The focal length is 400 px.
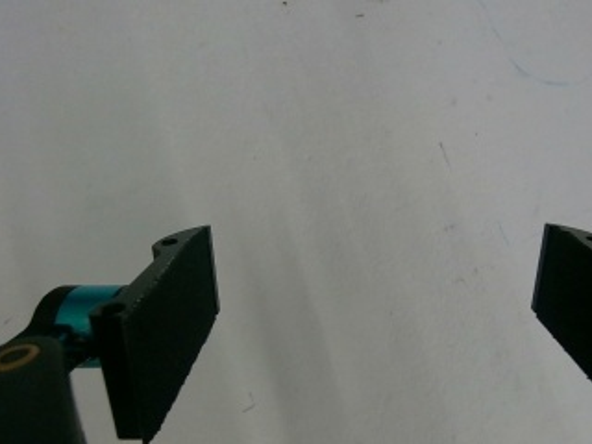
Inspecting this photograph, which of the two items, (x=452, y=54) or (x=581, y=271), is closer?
(x=581, y=271)

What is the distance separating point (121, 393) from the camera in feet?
0.225

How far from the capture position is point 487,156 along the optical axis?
21.2cm

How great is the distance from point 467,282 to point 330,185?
0.283ft

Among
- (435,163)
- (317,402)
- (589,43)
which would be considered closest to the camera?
(317,402)

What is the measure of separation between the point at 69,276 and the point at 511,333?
21.4 cm

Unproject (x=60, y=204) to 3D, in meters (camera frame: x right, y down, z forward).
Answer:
(-0.107, -0.008, 0.193)

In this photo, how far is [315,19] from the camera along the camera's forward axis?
0.218 m

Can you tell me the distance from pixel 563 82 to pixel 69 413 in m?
0.276

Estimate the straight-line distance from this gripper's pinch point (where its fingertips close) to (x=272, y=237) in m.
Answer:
0.091

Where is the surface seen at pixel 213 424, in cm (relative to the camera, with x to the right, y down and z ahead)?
(-3.6, 9.0, 18.2)

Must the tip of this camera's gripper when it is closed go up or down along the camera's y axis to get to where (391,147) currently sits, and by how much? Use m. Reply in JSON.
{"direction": "up", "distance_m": 0.046}

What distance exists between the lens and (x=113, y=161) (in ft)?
0.648

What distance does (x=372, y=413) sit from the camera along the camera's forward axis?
187 millimetres

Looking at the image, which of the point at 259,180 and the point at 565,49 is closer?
the point at 259,180

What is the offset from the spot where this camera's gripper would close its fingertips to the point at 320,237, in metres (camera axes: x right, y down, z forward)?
(-0.006, 0.001, 0.088)

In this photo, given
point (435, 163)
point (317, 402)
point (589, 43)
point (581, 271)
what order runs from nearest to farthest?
point (581, 271) < point (317, 402) < point (435, 163) < point (589, 43)

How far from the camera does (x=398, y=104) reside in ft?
0.701

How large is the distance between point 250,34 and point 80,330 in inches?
7.16

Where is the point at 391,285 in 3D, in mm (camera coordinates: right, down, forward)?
(48, 32, 197)

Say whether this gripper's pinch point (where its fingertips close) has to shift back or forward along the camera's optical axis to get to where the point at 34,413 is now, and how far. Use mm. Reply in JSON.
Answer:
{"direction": "back", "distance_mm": 60}

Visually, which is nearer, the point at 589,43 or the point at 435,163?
the point at 435,163

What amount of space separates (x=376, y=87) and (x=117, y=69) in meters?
0.131

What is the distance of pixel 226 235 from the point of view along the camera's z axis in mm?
196

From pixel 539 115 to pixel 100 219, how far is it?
238mm

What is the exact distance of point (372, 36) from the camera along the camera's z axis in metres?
0.219

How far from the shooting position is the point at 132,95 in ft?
0.668
